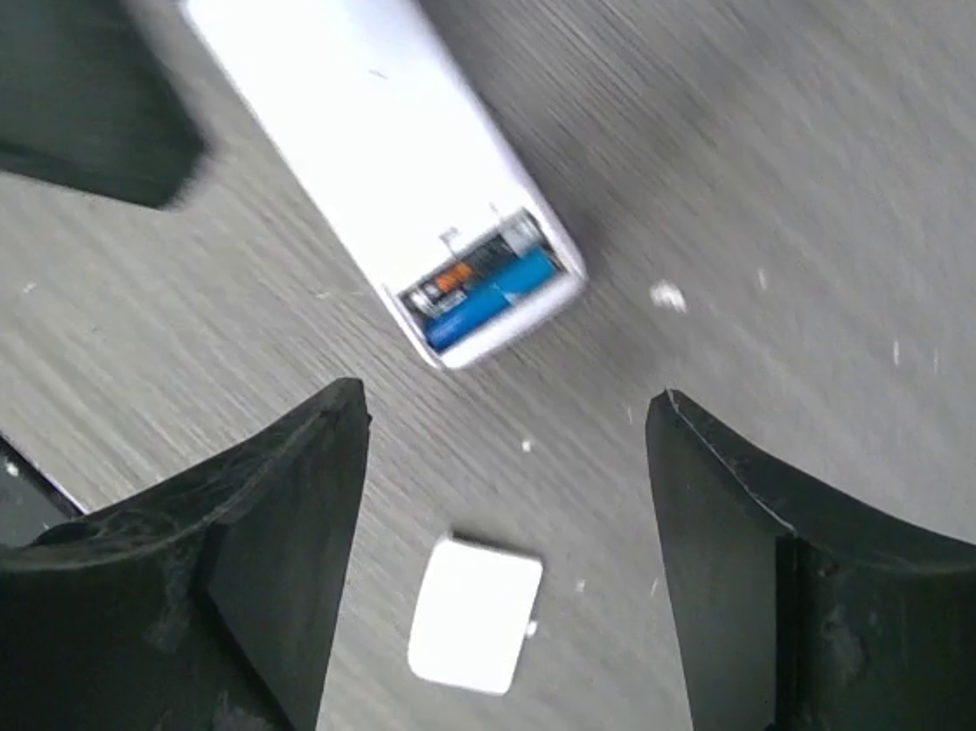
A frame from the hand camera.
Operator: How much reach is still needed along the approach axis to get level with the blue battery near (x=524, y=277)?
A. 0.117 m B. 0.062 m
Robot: B. 0.062 m
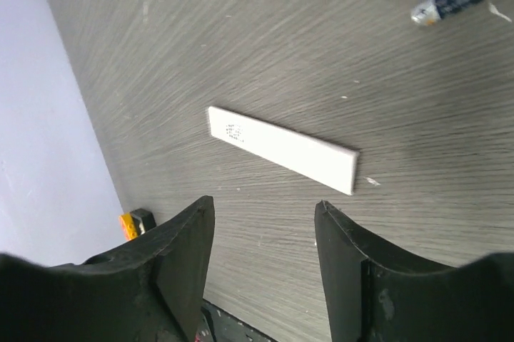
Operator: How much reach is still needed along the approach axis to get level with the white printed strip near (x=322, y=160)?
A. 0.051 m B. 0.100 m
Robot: A. 0.051 m
